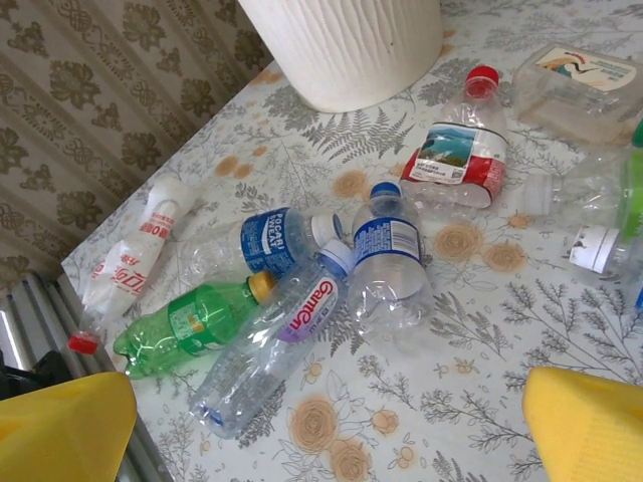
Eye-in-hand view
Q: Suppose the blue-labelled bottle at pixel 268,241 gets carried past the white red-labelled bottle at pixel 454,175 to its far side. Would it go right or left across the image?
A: right
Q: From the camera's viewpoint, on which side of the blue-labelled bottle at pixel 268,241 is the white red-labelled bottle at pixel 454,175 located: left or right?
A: right
